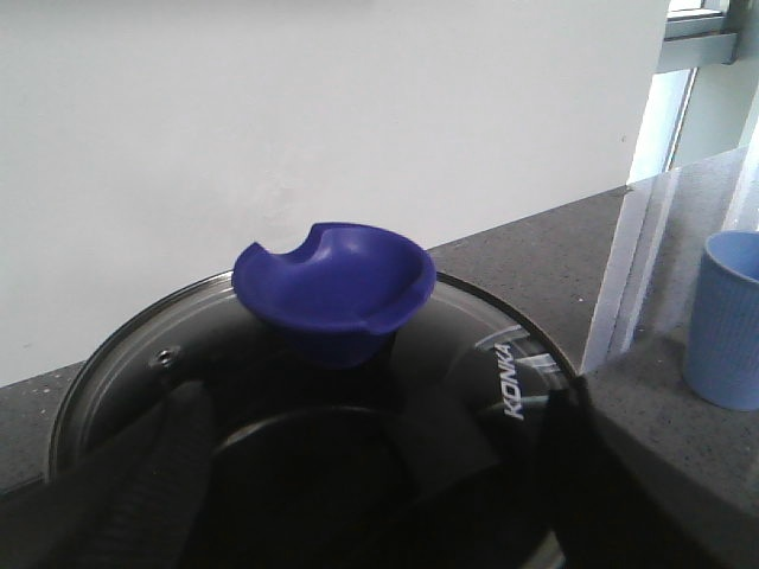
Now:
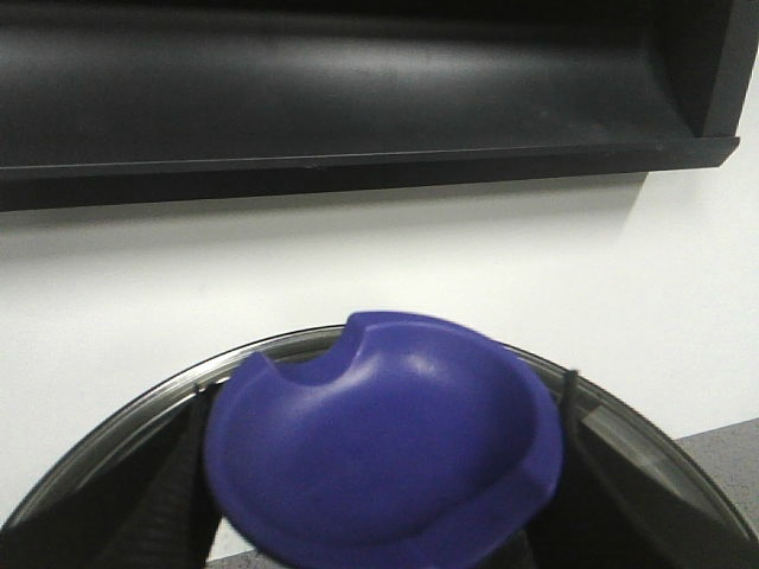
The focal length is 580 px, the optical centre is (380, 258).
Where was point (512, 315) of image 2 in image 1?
[259, 99]
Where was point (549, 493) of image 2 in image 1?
on the gripper
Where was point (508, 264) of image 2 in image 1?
[242, 30]
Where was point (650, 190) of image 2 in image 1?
out of view
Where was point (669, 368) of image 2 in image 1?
[443, 163]
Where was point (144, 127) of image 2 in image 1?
out of view
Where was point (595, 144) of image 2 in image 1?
out of view
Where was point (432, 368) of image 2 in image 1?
moved
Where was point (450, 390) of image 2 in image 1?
moved
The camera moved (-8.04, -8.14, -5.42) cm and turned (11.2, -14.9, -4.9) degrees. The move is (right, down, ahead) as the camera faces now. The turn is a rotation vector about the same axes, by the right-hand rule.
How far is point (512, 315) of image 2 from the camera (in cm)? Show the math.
Same point in image 1: (259, 99)
Lens distortion: small
With the camera's turn undone = (259, 99) rotated by (-11.2, 14.9, 4.9) degrees = (422, 215)
Disparity in y = 215 − 315 = -100 px
Pixels from centre = 215 − 258 = -43 px
Depth = (focal length × move down − pixels from centre × move ahead) ÷ disparity = (580 × (-8.14) − (-43) × (-5.42)) ÷ (-100) = (-4721.2 − 233.06) ÷ (-100) = -4954.26 ÷ (-100) = 49.5 cm
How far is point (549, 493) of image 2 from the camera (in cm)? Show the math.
Same point in image 1: it moves with the camera, so can't triangulate
Estimated depth ≈ 8.3 cm
